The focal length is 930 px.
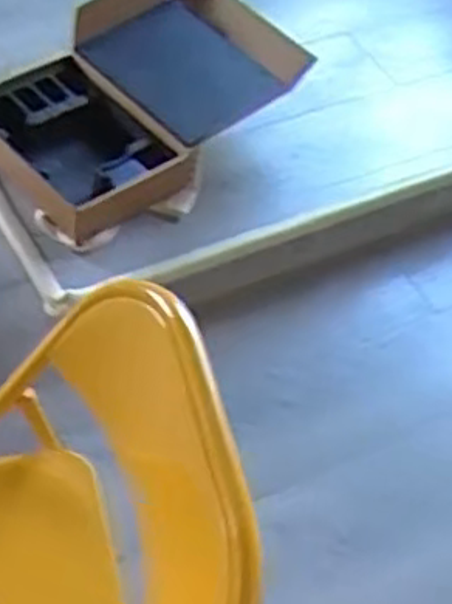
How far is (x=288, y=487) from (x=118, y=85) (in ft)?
2.794

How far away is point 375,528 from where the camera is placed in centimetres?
146.6

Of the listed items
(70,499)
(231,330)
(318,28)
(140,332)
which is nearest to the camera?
(140,332)

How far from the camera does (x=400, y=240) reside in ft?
6.040

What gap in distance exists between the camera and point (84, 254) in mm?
1601

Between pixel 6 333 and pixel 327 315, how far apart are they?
57.7 cm

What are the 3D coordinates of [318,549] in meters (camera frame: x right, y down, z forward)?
(0.143, 0.380, 1.425)

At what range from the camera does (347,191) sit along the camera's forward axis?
1827 mm

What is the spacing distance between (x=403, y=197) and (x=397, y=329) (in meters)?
0.257

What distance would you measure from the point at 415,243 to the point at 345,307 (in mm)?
206

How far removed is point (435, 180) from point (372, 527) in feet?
2.262

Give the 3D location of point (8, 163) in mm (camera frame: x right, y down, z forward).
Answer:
(-388, -247, 1667)

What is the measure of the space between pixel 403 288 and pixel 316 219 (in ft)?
0.824

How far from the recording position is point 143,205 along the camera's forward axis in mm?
1626

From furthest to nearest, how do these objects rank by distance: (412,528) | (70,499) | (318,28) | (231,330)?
(318,28), (231,330), (412,528), (70,499)

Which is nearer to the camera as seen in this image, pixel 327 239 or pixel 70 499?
pixel 70 499

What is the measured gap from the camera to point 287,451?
153.3cm

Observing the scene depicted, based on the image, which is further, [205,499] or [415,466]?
[415,466]

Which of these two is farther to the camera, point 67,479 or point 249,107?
point 249,107

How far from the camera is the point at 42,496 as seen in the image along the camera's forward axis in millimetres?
1059

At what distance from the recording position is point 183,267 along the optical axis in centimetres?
163.2

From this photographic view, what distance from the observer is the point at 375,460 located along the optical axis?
156.2 centimetres

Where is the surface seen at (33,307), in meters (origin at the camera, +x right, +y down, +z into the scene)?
(-0.326, 0.008, 1.562)
